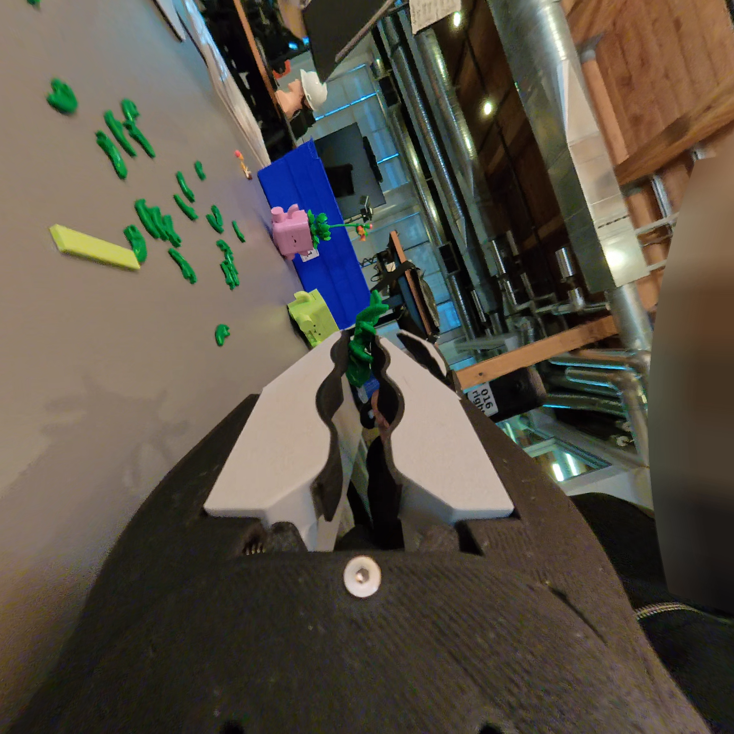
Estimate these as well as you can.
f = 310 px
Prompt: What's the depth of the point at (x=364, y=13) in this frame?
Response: approx. 0.427 m

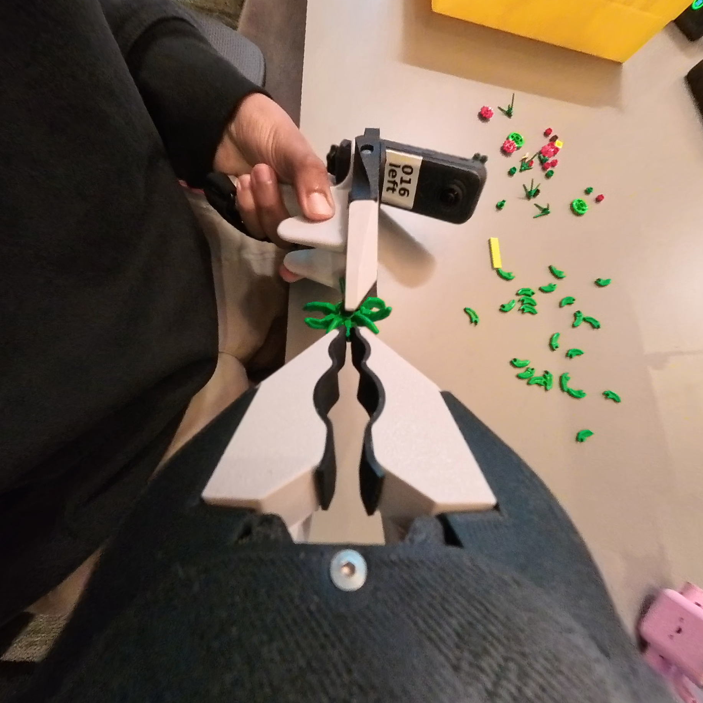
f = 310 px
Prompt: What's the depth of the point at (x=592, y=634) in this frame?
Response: approx. 0.046 m

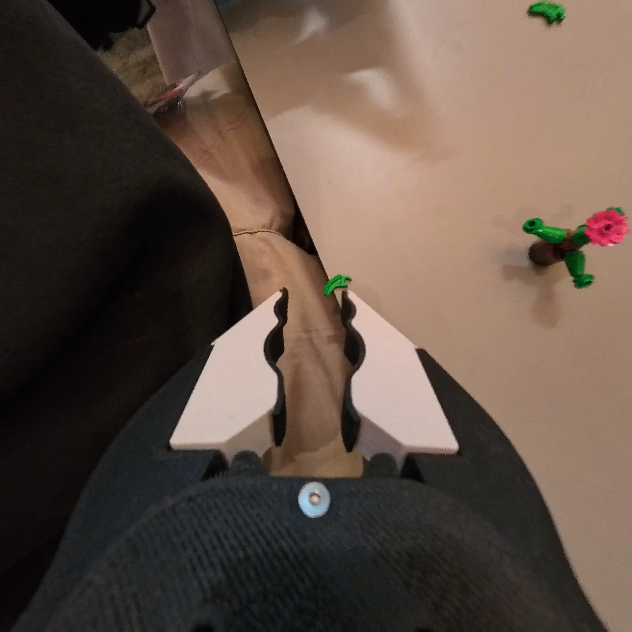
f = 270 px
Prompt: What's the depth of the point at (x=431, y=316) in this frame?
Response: approx. 0.155 m

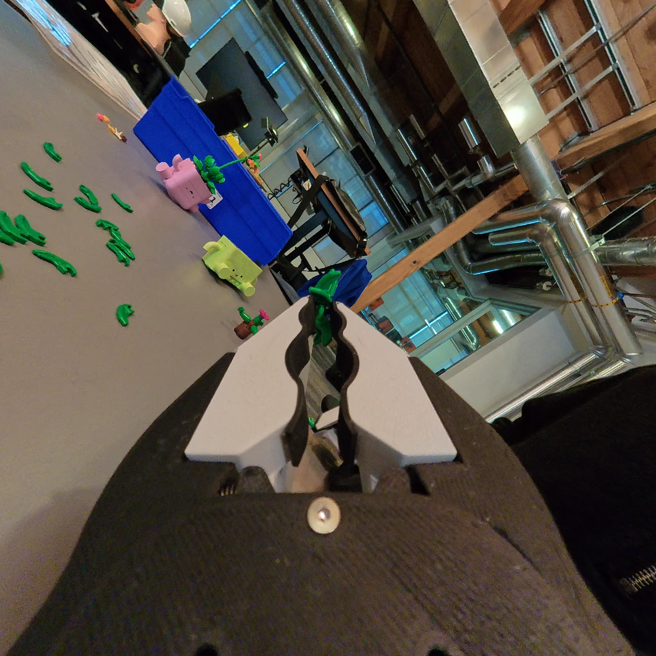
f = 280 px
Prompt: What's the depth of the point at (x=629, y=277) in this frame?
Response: approx. 2.518 m

